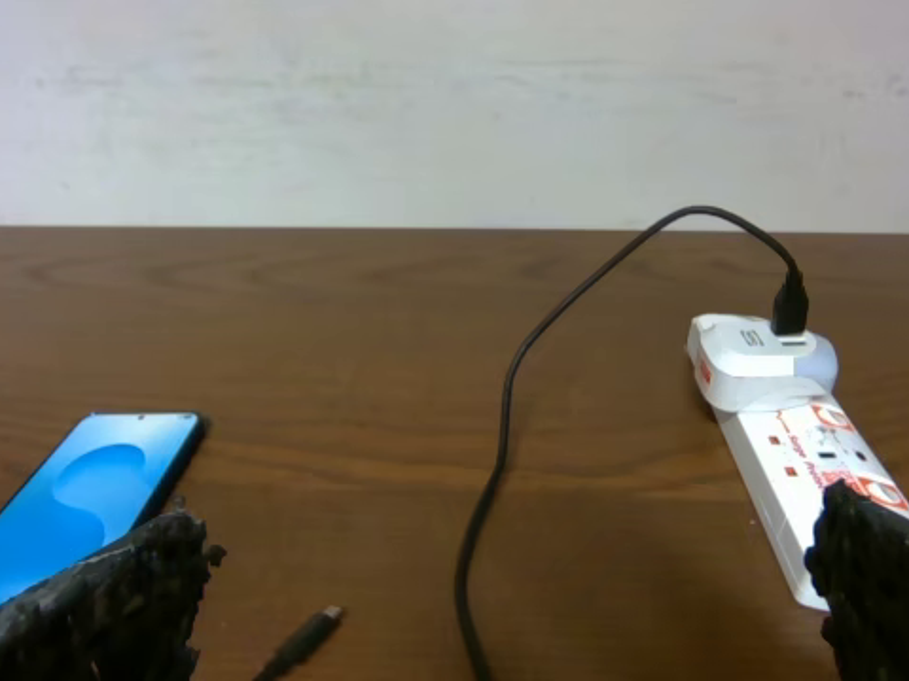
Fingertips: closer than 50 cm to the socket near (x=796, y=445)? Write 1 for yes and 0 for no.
1
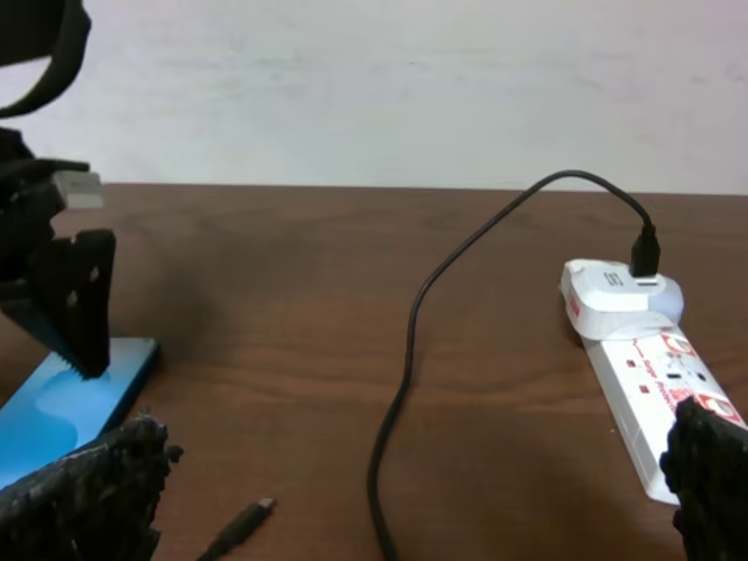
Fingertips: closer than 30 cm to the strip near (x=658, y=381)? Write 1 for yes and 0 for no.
1
